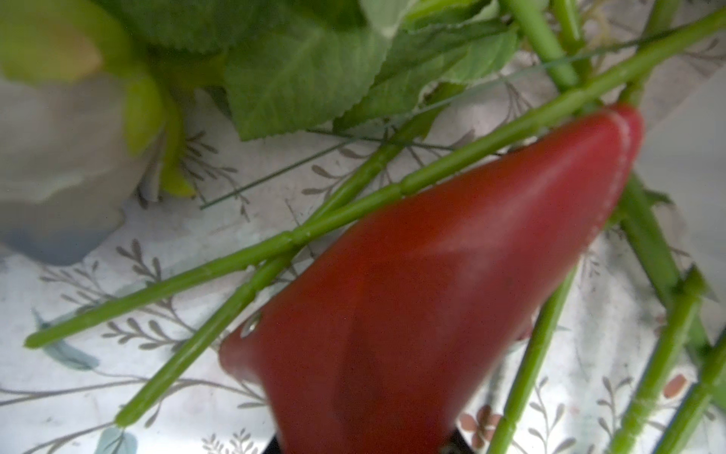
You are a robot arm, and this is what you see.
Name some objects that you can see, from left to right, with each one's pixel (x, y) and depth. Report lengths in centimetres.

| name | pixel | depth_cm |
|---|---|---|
| green plant stem | [149, 394] | 9.2 |
| green leaf | [305, 72] | 6.7 |
| green leaf | [469, 53] | 7.0 |
| green plant stem | [532, 22] | 6.9 |
| green plant stem | [533, 359] | 9.5 |
| green plant stem | [566, 12] | 7.4 |

